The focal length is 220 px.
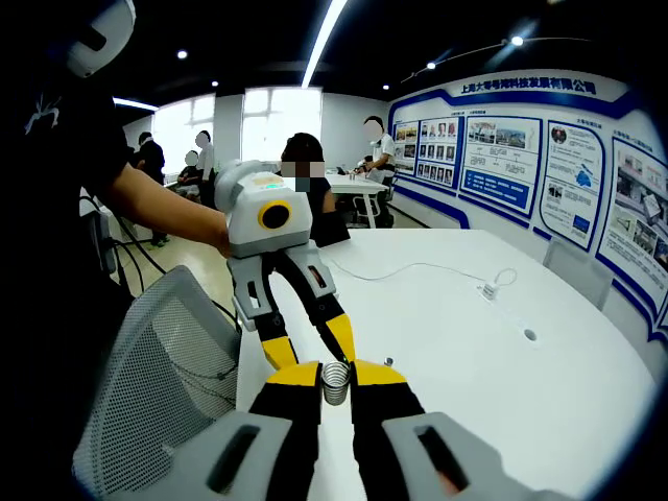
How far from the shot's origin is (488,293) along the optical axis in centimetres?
47.2

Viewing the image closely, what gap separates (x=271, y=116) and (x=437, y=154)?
10.948ft

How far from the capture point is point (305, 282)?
0.629 feet

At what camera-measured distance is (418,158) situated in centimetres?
345.0

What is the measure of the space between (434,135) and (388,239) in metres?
3.081

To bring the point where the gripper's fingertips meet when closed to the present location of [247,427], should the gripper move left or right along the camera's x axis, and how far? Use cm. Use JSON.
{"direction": "left", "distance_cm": 3.1}

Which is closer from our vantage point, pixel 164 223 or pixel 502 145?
pixel 164 223

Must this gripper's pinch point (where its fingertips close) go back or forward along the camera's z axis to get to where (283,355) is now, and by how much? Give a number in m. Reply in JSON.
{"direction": "forward", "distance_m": 0.029}

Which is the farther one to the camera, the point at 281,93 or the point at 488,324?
the point at 281,93

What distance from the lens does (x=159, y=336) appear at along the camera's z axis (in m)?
0.206

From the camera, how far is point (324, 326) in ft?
0.583

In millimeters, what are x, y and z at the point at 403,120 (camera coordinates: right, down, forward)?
(1306, -2768, 3636)

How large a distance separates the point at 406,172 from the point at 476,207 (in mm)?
1906

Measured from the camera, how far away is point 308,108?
382.7 cm

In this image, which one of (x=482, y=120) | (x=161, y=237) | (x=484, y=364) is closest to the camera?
(x=484, y=364)

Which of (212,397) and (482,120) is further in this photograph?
(482,120)

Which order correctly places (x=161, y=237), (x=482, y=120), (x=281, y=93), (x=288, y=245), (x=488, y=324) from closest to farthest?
(x=288, y=245) < (x=488, y=324) < (x=482, y=120) < (x=161, y=237) < (x=281, y=93)

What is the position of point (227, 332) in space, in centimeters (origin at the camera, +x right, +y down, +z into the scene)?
(-19.3, 12.8, 33.6)

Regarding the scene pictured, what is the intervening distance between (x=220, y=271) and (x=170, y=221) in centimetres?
214.2

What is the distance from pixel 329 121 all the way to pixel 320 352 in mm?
4796

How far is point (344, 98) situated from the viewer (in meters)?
3.850

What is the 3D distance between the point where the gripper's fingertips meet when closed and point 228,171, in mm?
172

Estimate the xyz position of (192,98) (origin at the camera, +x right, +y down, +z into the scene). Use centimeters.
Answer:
(-318.9, -353.1, 306.1)

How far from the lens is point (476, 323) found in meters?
0.402

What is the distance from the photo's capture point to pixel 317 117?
395.5 cm

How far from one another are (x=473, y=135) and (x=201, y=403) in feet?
10.580

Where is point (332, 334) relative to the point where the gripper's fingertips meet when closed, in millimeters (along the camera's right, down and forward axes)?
(-8, -1, 46)
